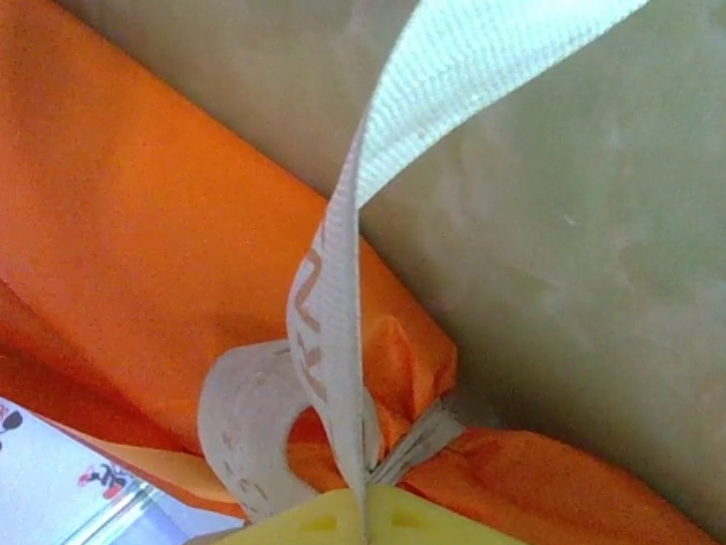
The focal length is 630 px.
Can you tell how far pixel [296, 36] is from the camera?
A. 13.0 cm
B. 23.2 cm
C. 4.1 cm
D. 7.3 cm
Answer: A.
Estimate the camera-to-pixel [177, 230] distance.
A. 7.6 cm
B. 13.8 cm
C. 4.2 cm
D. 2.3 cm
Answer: B.
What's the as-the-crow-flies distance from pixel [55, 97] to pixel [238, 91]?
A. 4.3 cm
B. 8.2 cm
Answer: A.
